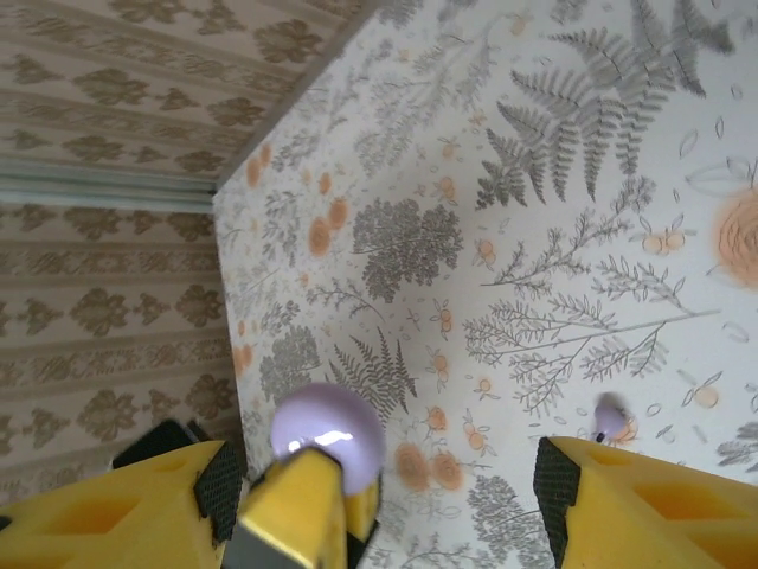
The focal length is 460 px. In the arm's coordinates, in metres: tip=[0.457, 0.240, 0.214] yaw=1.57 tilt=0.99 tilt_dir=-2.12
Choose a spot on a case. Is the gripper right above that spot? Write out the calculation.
Case: pixel (328, 434)
Going straight down, the gripper lands at: (718, 358)
Error right in the image ~ -0.079 m
Error up in the image ~ -0.021 m
Image right, in the arm's axes = (cos(yaw), sin(yaw)) = (cos(1.57), sin(1.57)) = (0.001, 1.000)
Image up, in the arm's axes = (-sin(yaw), cos(yaw)) = (-1.000, 0.001)
Move = error right * image right + error up * image up = -0.079 * (0.001, 1.000) + (-0.021) * (-1.000, 0.001) = (0.021, -0.079) m
Target = tip + move = (0.457, 0.240) + (0.021, -0.079) = (0.478, 0.161) m
Length of the move = sqrt(0.021**2 + (-0.079)**2) = 0.082 m
Lined up (within 0.02 m)? 0.082 >= 0.02, so no
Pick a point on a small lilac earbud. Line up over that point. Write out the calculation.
Small lilac earbud: pixel (610, 417)
Going straight down, the gripper lands at: (718, 358)
Error right in the image ~ -0.046 m
Error up in the image ~ -0.036 m
Image right, in the arm's axes = (cos(yaw), sin(yaw)) = (cos(1.57), sin(1.57)) = (0.001, 1.000)
Image up, in the arm's axes = (-sin(yaw), cos(yaw)) = (-1.000, 0.001)
Move = error right * image right + error up * image up = -0.046 * (0.001, 1.000) + (-0.036) * (-1.000, 0.001) = (0.036, -0.046) m
Target = tip + move = (0.457, 0.240) + (0.036, -0.046) = (0.493, 0.194) m
Length of the move = sqrt(0.036**2 + (-0.046)**2) = 0.058 m
Already lined up (within 0.02 m)? 0.058 >= 0.02, so no
